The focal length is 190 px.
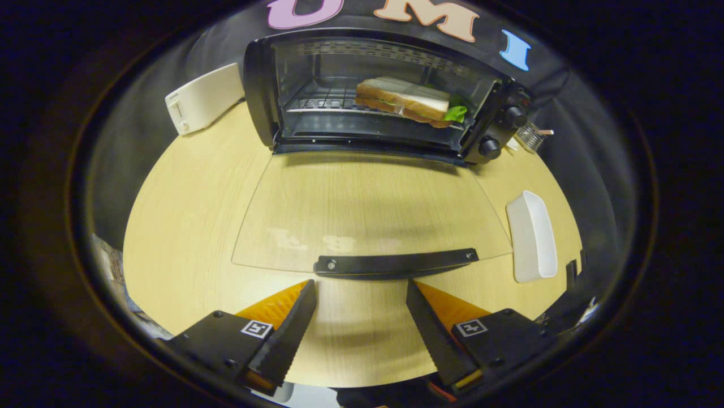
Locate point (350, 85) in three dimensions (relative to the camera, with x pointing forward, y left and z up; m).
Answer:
(0.292, 0.032, 0.291)

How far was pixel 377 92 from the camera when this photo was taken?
0.166 meters

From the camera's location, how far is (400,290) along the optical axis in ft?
0.488

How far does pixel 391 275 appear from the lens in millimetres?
156

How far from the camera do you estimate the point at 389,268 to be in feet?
0.456

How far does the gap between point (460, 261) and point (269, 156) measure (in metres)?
0.275

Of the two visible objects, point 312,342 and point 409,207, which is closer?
point 312,342

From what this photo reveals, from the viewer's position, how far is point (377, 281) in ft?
0.499

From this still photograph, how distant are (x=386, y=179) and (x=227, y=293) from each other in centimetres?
23.4

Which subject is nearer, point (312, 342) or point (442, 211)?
point (312, 342)

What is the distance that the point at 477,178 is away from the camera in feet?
0.886

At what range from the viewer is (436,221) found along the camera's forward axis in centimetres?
20.1

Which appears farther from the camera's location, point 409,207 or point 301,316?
point 409,207

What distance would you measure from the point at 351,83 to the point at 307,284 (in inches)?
15.58

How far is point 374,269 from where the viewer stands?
0.138 m

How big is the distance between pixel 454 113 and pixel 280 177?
0.754 feet

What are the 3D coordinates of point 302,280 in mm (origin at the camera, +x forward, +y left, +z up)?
(144, 56, -68)
